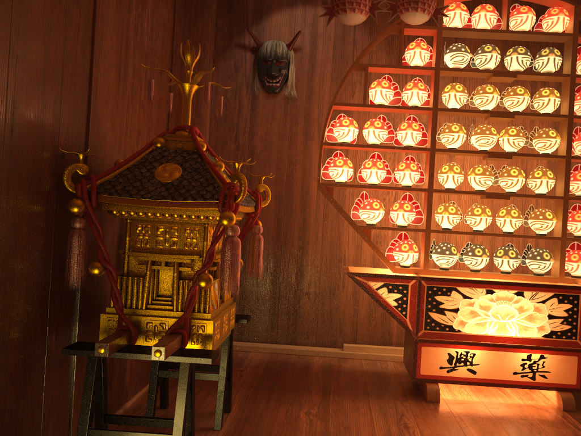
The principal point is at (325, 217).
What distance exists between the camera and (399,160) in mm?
3348

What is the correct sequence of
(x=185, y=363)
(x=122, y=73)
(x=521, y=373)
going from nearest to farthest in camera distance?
(x=185, y=363) < (x=122, y=73) < (x=521, y=373)

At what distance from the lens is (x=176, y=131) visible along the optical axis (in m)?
1.84

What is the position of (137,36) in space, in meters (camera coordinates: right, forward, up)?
(-0.80, 2.12, 0.77)

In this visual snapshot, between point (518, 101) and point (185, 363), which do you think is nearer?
point (185, 363)

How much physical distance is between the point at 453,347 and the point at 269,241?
139 cm

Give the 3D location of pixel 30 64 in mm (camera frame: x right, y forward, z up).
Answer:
(-834, 1417, 434)

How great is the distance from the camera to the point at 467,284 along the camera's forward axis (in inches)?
102

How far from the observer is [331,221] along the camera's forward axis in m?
3.36

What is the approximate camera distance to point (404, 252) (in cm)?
271

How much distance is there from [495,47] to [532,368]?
1.71 m

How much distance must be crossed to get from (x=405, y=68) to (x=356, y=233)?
113cm

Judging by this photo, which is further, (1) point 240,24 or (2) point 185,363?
(1) point 240,24

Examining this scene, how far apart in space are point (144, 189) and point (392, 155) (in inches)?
79.6

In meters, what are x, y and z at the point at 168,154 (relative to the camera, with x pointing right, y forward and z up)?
(-0.55, 1.76, 0.22)

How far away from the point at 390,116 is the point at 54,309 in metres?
2.38

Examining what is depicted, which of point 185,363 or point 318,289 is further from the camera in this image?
point 318,289

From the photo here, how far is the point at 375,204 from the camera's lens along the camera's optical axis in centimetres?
273

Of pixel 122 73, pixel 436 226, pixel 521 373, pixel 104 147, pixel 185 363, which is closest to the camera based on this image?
pixel 185 363

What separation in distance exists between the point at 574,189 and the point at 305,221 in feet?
5.34

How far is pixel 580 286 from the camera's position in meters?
2.58

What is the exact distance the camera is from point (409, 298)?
102 inches

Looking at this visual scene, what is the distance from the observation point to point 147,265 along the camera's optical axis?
170 cm
